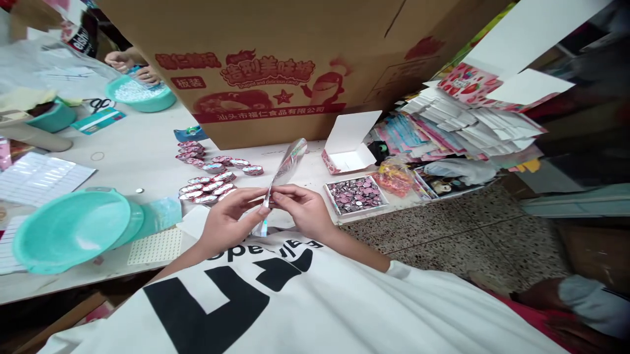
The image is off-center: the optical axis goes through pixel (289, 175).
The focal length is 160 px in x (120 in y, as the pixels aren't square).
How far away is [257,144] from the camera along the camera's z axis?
0.77m

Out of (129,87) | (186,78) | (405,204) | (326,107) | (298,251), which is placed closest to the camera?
(298,251)

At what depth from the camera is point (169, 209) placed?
63.3cm

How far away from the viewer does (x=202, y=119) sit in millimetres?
541

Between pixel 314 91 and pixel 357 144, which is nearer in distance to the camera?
pixel 314 91

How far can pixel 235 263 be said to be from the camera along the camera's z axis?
0.607 ft

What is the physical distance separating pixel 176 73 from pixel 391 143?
87.9 centimetres

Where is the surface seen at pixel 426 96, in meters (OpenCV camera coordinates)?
(0.424, -0.325, 0.479)

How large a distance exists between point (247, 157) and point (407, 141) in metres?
0.74

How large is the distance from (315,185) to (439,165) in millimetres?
551

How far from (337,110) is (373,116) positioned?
138mm

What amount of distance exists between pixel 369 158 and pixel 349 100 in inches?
13.15

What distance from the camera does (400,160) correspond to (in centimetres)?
70.4

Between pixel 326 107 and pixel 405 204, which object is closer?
pixel 326 107

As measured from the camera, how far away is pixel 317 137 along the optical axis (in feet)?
2.60

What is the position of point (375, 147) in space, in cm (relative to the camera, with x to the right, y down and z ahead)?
(42.8, -18.4, 76.3)

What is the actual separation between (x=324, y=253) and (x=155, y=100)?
1.12 m

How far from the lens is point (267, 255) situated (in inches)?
7.96

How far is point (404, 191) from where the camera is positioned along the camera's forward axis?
2.261ft

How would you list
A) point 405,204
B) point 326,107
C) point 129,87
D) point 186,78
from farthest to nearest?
point 129,87 → point 405,204 → point 326,107 → point 186,78

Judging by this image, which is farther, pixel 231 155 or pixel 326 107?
pixel 231 155

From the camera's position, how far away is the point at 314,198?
0.26 m

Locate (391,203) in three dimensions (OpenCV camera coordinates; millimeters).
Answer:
(453, 164, 682)
